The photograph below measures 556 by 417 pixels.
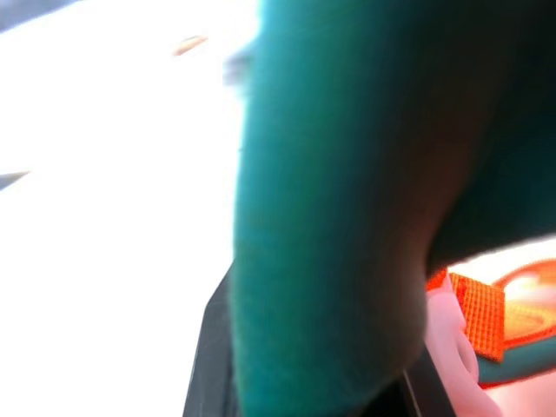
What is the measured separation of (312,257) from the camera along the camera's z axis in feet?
0.218

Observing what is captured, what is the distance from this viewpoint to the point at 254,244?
6.6 centimetres

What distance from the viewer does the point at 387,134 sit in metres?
0.070

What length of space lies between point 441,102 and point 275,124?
37 millimetres

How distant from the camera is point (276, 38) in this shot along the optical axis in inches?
2.72

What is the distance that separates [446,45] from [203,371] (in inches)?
3.21

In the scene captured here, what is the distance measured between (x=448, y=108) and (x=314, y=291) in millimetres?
48

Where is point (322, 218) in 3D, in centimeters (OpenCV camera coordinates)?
(1.0, 0.2, 6.7)

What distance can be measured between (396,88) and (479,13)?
0.023m

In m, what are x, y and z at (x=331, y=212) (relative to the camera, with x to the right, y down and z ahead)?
(0.011, 0.001, 0.068)

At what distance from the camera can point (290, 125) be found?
6.2 centimetres

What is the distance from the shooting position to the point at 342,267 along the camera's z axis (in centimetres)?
6.8

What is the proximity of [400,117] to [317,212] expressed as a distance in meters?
0.027

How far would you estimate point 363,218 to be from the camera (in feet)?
0.229

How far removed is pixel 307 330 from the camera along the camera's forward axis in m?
0.061

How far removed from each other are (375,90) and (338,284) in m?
0.040

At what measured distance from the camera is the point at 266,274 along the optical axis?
65 millimetres

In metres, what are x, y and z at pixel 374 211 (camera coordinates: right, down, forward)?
(0.021, 0.001, 0.071)
